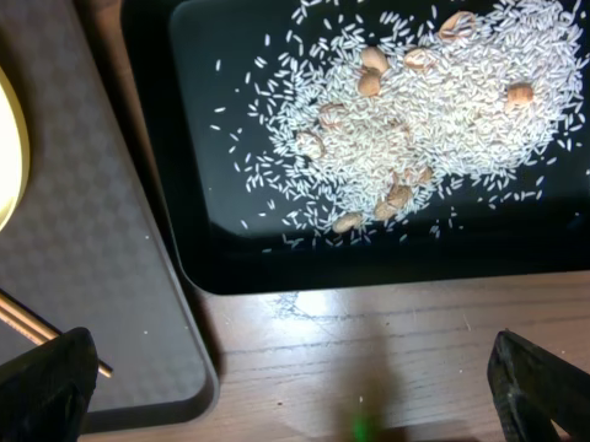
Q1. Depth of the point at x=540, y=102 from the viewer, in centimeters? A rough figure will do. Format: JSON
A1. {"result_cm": 23}

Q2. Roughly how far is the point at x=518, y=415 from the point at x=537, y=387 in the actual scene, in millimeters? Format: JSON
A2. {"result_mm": 11}

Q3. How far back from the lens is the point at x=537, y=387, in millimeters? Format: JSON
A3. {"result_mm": 79}

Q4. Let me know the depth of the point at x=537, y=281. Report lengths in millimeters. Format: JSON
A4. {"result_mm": 281}

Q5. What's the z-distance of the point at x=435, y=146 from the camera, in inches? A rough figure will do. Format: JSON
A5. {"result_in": 10}

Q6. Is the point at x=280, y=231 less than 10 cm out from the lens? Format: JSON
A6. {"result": false}

